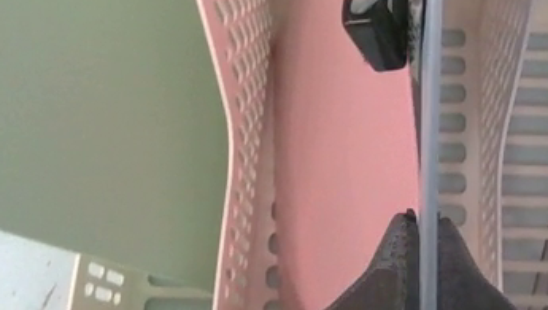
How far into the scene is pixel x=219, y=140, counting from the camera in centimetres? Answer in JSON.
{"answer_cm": 46}

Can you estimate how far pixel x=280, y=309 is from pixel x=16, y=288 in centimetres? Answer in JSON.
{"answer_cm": 18}

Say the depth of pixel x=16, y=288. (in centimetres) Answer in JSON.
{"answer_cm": 52}

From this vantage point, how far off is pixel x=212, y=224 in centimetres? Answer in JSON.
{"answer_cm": 45}

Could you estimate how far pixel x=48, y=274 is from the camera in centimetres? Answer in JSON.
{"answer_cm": 52}

